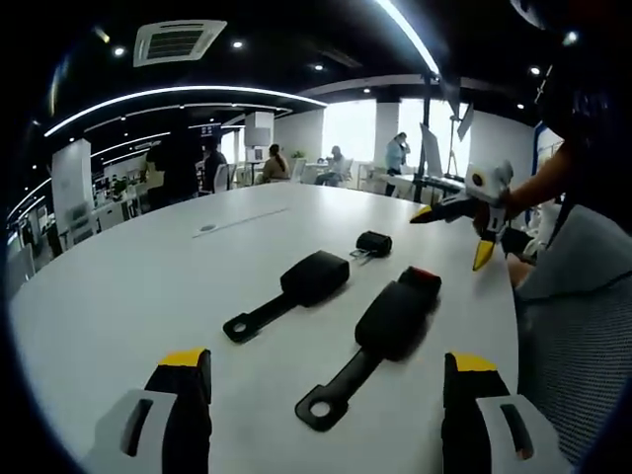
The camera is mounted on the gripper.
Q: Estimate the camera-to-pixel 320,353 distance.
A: 0.17 m
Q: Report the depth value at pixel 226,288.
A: 0.24 m
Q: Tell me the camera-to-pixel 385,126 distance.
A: 3.94 m
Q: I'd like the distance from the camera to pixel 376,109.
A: 3.86 m
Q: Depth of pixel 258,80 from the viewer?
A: 3.18 m
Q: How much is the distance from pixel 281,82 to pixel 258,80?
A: 0.55 m
